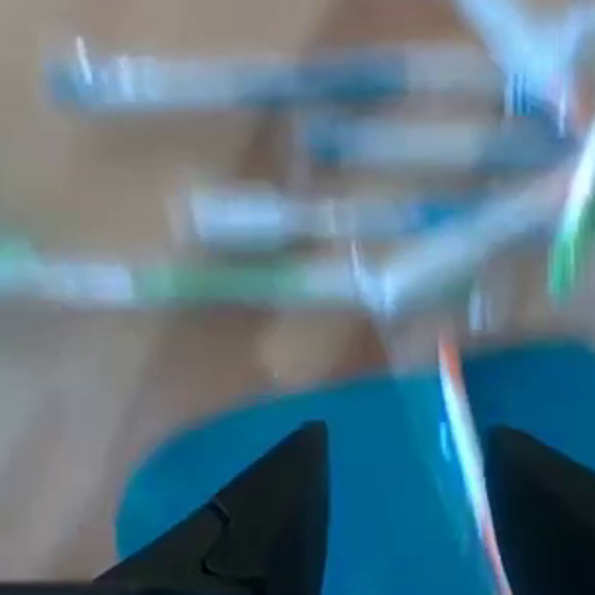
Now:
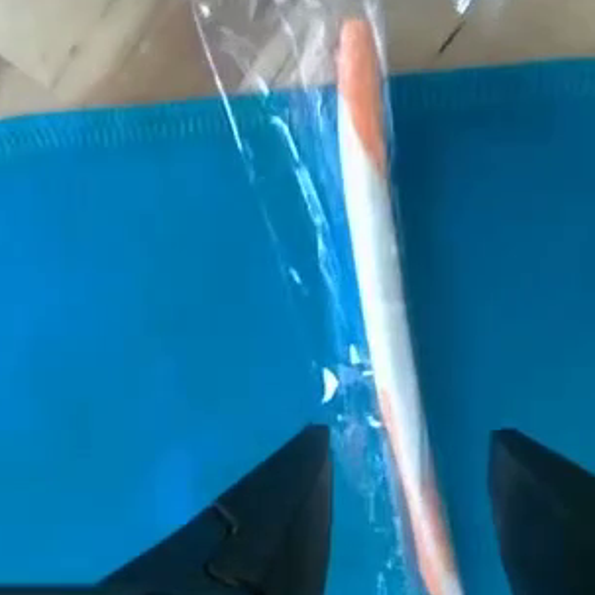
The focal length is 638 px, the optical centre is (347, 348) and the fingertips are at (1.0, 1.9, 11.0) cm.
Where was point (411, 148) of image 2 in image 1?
[475, 387]
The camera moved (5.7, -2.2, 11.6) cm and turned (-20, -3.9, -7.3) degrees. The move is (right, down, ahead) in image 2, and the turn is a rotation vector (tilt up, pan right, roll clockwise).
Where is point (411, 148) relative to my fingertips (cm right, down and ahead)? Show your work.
Match in image 1: (475, 387)
Lens distortion: small
Corrected for the turn = (475, 387) rotated by (20, 3.9, 7.3) degrees = (535, 179)
Parallax in x = 535 - 411 = 124 px
Pixels from centre = 535 - 347 = 188 px
Depth = (focal length × move right - pixels from centre × move ahead) / parallax = (638 × 5.7 - 188 × 11.6) / 124 = (3636.6 - 2180.8) / 124 = 1455.8 / 124 = 11.7 cm
Right of the camera = (x - centre x) × depth / focal length = (411 - 347) × 11.7 / 638 = 1.2 cm
Down from the camera = (y - centre y) × depth / focal length = (148 - 348) × 11.7 / 638 = -3.7 cm
Offset = (right, down, depth) - fingertips = (1.2, -3.7, 11.7) - (1.0, 1.9, 11.0) = (0.2, -5.6, 0.7) cm
Between the fingers? no
